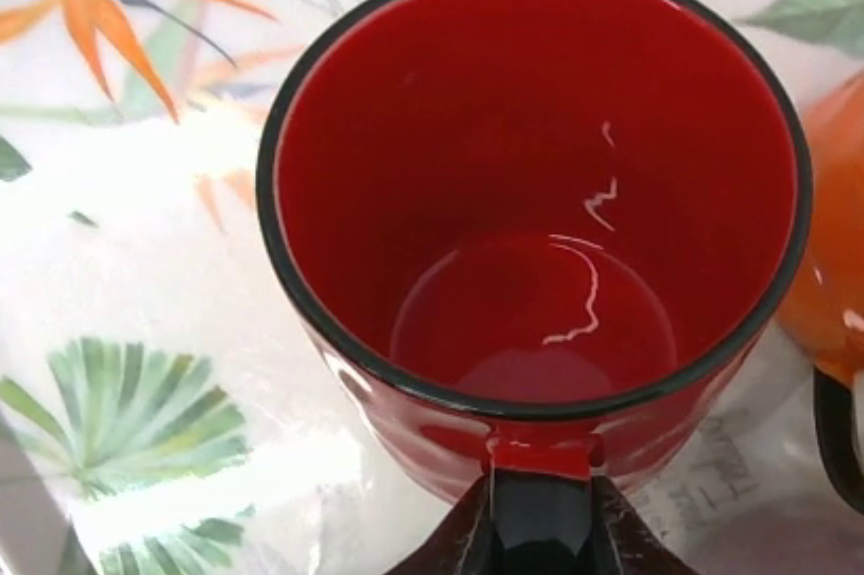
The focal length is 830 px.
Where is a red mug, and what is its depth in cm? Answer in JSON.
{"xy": [533, 170], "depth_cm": 18.1}
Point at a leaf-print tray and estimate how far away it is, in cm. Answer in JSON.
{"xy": [83, 39], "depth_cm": 20.2}
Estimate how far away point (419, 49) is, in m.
0.151
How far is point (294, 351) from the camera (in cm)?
21.8
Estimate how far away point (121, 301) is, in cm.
21.0
